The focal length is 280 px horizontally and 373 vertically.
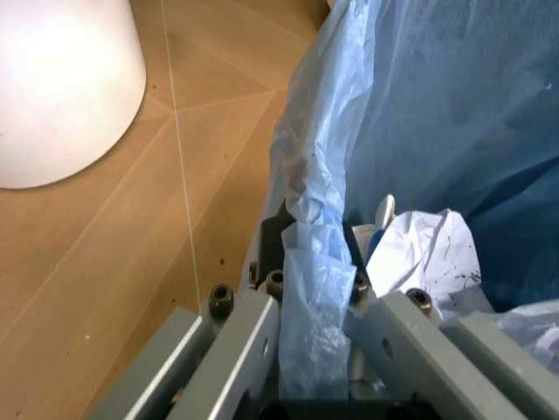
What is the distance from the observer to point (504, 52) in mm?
158

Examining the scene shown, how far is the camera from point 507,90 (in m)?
0.167

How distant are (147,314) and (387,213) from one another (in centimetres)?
35.8

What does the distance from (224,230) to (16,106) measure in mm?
297

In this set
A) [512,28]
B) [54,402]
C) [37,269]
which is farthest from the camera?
[37,269]

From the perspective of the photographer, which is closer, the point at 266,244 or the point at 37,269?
the point at 266,244

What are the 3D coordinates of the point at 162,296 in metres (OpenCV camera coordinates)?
(-0.170, 0.094, 0.418)

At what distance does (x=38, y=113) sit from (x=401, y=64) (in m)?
0.450

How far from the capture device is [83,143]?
1.470ft

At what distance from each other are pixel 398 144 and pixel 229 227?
0.323 metres

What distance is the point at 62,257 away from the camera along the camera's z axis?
0.424m

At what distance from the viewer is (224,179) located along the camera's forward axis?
1.640 ft

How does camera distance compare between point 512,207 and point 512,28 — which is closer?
point 512,28

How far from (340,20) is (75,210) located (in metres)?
0.507

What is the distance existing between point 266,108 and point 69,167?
35.2 cm

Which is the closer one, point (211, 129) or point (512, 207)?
point (512, 207)

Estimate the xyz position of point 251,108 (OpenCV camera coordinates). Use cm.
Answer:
(-5.1, -15.4, 56.6)

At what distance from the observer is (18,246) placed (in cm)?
42.5

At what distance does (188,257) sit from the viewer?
0.444m

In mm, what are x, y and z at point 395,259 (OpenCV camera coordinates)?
(74, 22, 178)

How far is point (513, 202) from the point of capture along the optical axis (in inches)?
7.41

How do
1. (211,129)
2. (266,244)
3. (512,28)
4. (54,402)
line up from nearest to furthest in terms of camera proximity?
(266,244) < (512,28) < (54,402) < (211,129)

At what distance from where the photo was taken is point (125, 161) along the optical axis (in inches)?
19.52
